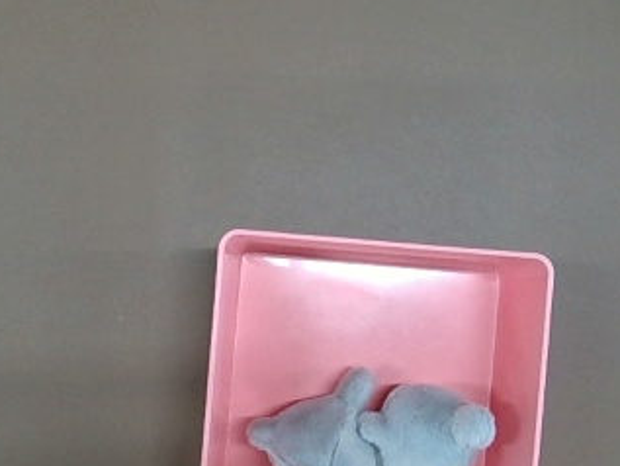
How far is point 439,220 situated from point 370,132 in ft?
0.31

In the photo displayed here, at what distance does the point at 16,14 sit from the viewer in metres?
0.64

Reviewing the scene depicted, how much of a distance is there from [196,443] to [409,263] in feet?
0.77

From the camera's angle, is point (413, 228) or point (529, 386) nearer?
point (529, 386)

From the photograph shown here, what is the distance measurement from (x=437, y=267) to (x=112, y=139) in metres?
0.29

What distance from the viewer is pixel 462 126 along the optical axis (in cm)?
64.5

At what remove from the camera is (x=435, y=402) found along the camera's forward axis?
0.58 metres

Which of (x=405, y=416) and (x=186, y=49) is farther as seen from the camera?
(x=186, y=49)

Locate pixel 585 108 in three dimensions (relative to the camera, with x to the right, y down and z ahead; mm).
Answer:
(230, -103, 649)

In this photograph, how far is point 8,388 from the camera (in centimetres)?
62.4

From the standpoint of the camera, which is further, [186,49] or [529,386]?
[186,49]

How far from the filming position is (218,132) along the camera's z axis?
0.64 m

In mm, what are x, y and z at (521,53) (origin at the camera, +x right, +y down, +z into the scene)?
(176, -149, 650)

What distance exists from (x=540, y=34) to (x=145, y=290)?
396mm

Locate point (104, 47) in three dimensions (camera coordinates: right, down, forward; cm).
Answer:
(-17.5, -15.6, 64.1)

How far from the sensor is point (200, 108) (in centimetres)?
64.1

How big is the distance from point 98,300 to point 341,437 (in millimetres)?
233

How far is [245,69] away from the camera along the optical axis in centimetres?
64.3

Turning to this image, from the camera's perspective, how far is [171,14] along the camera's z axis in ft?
2.11

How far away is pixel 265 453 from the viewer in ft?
2.06

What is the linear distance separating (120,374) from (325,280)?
19.0 cm
